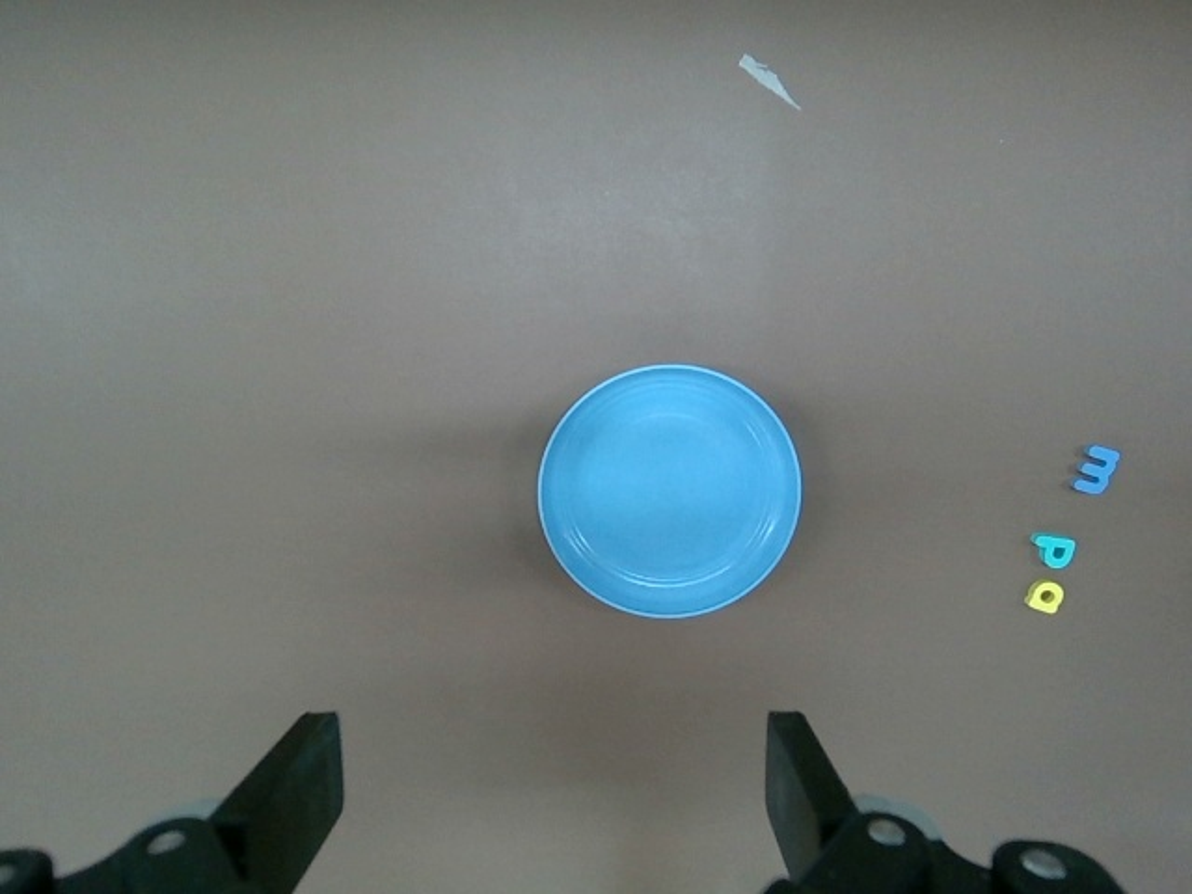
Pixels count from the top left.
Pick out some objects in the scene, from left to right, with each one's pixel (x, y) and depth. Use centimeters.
1. blue plate: [671, 490]; 55.9 cm
2. blue plastic letter: [1096, 474]; 54.8 cm

